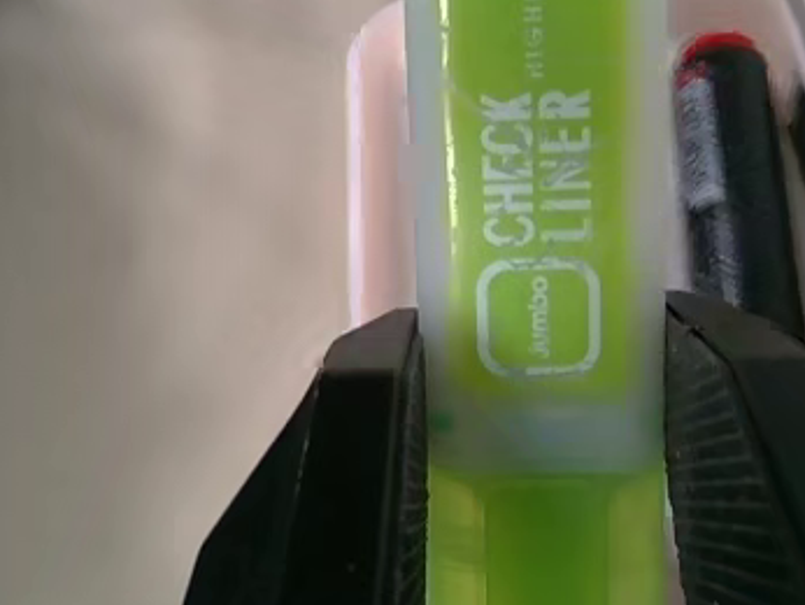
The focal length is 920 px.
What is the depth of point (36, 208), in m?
0.18
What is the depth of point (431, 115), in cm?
8.8
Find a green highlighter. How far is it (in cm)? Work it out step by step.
Pixel: (533, 166)
Endpoints: (417, 231), (661, 231)
Apparent size = 661 - 417 = 244 px
Real size: about 2.3 cm
Distance = focal length * real size / apparent size = 920 * 2.3 / 244 = 8.7 cm
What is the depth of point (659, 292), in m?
0.09
